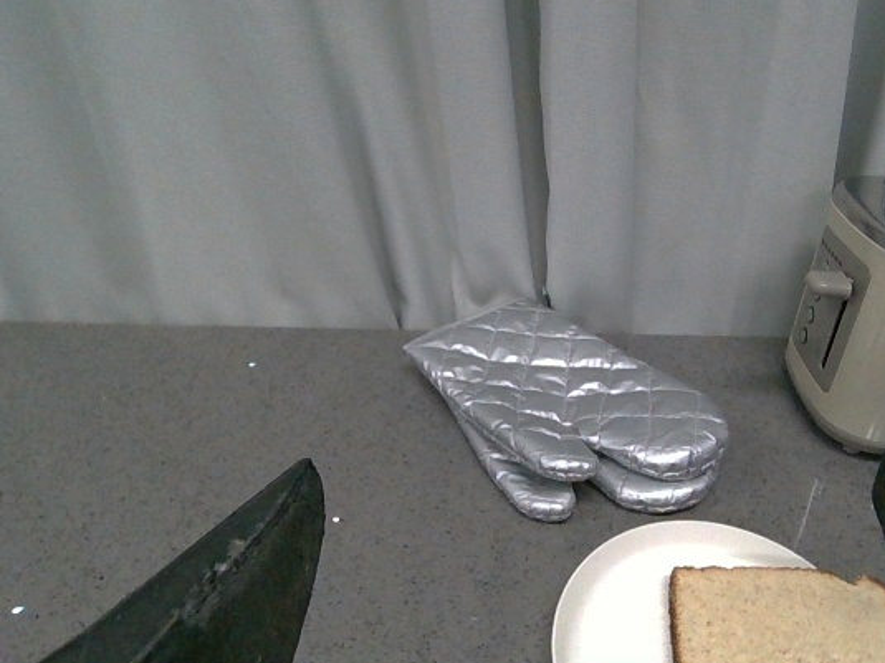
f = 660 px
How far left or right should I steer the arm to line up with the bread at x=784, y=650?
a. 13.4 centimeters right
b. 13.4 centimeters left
a
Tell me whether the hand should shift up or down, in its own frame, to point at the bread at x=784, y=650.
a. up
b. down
b
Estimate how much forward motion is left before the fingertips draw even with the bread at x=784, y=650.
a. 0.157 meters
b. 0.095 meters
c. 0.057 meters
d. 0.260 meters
a
